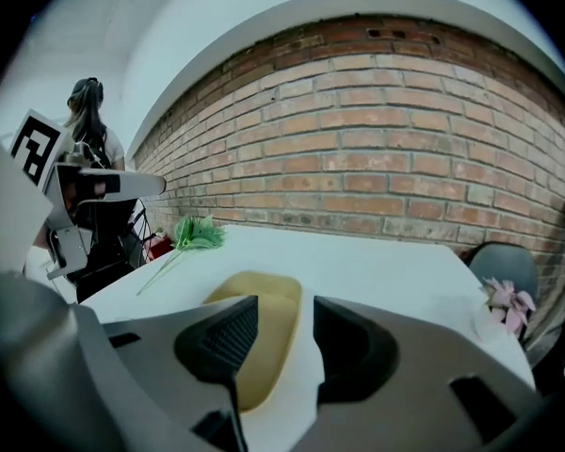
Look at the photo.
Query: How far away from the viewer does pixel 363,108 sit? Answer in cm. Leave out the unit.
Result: 26.7
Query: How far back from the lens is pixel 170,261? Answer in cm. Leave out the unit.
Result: 32.4
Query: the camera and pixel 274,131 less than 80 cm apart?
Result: yep
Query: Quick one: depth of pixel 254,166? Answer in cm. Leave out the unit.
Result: 46.5
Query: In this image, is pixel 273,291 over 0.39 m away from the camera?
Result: nope
